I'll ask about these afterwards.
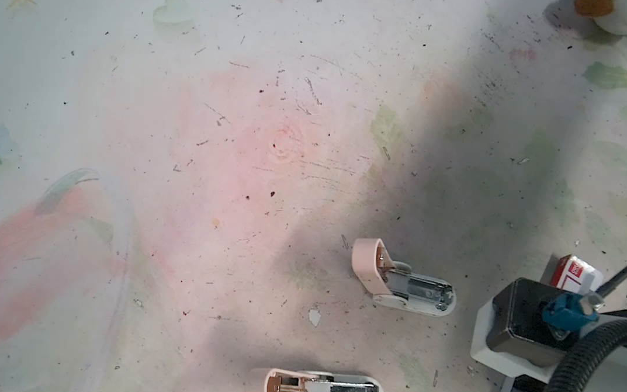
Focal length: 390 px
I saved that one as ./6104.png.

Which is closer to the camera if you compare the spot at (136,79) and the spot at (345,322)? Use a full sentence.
Comparing the spot at (136,79) and the spot at (345,322), the smaller distance from the camera belongs to the spot at (345,322).
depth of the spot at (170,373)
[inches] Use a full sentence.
From where the picture was taken, the spot at (170,373) is about 10.4 in away.
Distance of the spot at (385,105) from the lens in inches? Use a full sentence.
The scene depth at the spot at (385,105) is 15.1 in.
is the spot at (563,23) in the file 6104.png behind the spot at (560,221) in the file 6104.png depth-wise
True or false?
true
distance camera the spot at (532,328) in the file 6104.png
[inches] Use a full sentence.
From the look of it, the spot at (532,328) in the file 6104.png is 7.2 in from the camera.
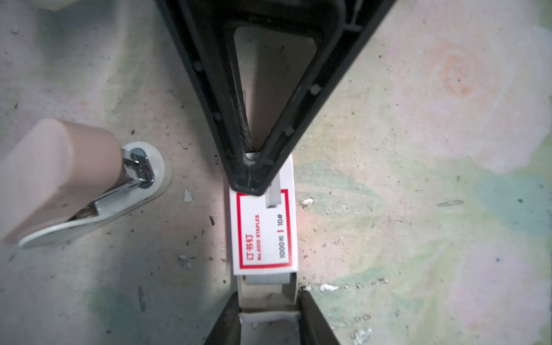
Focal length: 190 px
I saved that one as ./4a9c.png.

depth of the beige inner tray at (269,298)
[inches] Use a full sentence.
In camera coordinates, the beige inner tray at (269,298) has a depth of 3.8 in.
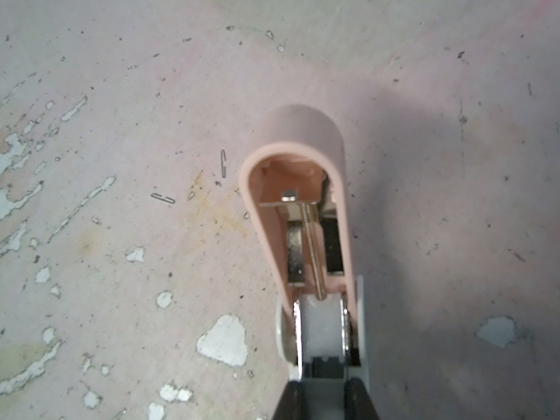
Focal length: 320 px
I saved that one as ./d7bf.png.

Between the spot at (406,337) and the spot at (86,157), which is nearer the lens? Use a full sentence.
Of the spot at (86,157) and the spot at (406,337), the one in front from the camera's view is the spot at (406,337).
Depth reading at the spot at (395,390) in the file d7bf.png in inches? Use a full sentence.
The estimated depth of the spot at (395,390) in the file d7bf.png from the camera is 4.3 in.
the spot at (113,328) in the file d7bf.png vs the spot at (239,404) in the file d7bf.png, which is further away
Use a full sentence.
Depth comparison of the spot at (113,328) in the file d7bf.png and the spot at (239,404) in the file d7bf.png: the farther is the spot at (113,328) in the file d7bf.png.
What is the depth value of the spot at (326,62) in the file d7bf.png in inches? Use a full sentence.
In camera coordinates, the spot at (326,62) in the file d7bf.png has a depth of 5.6 in.
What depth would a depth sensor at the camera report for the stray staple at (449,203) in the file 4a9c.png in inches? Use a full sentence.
The camera sees the stray staple at (449,203) in the file 4a9c.png at a depth of 3.8 in.
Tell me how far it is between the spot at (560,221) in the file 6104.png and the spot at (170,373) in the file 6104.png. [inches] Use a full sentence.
Measured point to point, the spot at (560,221) in the file 6104.png and the spot at (170,373) in the file 6104.png are 13.5 in apart.
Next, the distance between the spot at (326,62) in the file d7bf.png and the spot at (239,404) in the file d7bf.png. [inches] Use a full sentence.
As the crow flies, the spot at (326,62) in the file d7bf.png to the spot at (239,404) in the file d7bf.png is 5.3 in.
